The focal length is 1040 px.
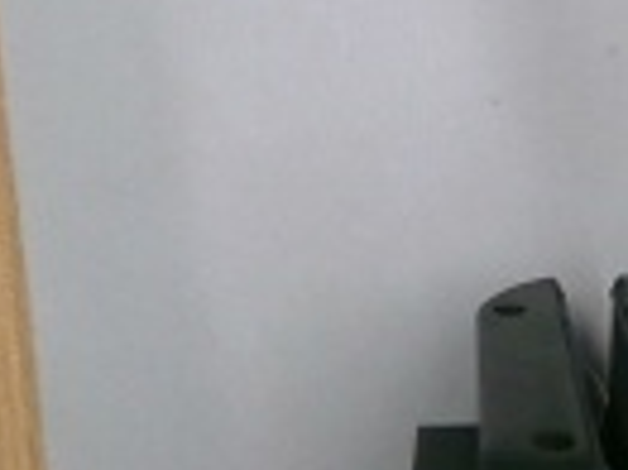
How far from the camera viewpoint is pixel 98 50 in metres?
0.120

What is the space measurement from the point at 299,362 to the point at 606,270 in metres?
0.034

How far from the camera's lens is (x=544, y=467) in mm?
68

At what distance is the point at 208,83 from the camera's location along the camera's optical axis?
0.117 meters

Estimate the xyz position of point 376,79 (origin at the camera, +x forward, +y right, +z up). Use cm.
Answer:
(11.4, 0.7, 1.7)

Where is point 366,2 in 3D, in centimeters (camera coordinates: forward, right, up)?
(11.5, 0.6, 2.5)

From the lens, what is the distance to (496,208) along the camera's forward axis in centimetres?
11.0

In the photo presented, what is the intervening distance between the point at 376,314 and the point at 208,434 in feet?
0.072

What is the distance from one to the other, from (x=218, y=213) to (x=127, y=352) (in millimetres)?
18

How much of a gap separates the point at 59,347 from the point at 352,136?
0.126 ft

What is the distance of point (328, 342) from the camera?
0.366 ft

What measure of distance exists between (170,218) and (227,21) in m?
0.022

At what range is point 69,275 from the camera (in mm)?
117

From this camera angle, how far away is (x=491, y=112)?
0.111 metres

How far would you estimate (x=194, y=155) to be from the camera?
0.116 metres

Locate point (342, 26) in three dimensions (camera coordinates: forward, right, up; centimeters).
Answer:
(11.5, 0.4, 2.2)

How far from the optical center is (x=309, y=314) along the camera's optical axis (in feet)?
0.368

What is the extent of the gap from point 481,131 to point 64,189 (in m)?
0.045
